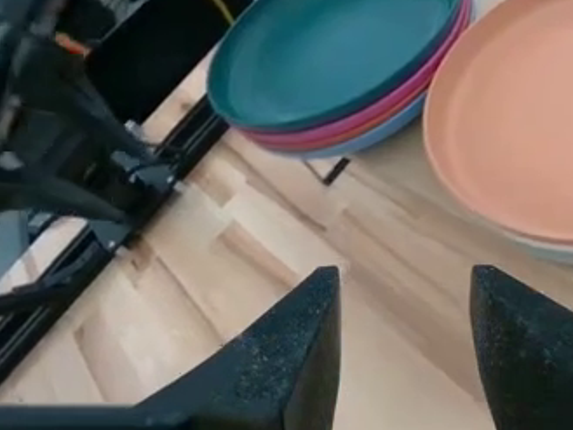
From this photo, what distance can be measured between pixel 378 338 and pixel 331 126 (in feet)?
0.697

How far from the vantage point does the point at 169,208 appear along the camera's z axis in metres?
0.750

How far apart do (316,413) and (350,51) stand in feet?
1.194

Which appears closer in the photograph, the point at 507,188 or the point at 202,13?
the point at 507,188

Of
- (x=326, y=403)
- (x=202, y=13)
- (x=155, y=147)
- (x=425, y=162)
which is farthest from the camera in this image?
(x=202, y=13)

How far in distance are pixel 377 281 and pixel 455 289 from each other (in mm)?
76

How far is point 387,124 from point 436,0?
0.354 ft

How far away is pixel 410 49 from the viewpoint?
370mm

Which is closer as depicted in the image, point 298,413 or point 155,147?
point 298,413

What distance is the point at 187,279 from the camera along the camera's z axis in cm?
65.8

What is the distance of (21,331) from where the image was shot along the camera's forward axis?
75.6 centimetres

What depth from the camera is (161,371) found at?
607 mm

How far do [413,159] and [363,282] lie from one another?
0.613ft

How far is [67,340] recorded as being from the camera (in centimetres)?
72.3

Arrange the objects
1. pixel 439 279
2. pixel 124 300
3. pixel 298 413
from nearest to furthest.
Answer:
pixel 298 413
pixel 439 279
pixel 124 300

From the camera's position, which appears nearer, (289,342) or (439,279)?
(289,342)

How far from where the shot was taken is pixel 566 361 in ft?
0.215

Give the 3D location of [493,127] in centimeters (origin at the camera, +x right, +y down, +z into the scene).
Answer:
(11.8, -4.9, 30.7)

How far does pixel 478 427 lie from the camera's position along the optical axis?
39.5 cm

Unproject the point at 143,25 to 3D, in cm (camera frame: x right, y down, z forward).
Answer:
(-39.7, -53.6, 162.6)

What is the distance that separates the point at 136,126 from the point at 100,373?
1.277 ft

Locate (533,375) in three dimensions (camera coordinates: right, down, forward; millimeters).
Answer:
(34, 22, 74)

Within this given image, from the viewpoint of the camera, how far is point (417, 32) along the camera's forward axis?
377 millimetres
